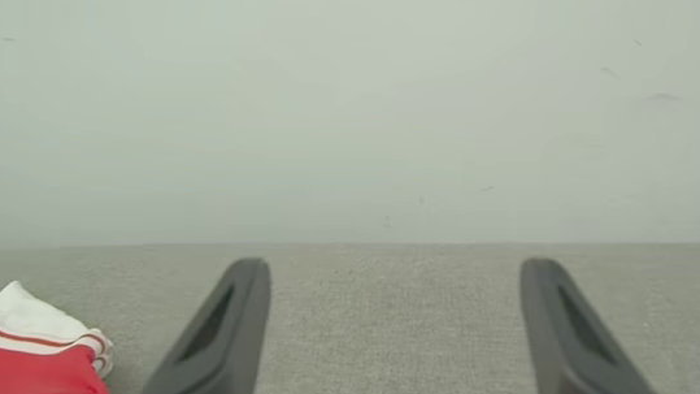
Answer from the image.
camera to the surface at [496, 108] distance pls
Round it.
61 centimeters
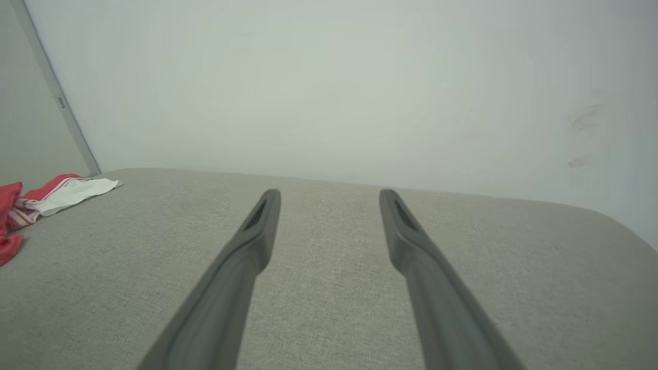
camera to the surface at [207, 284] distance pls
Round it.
7 centimeters
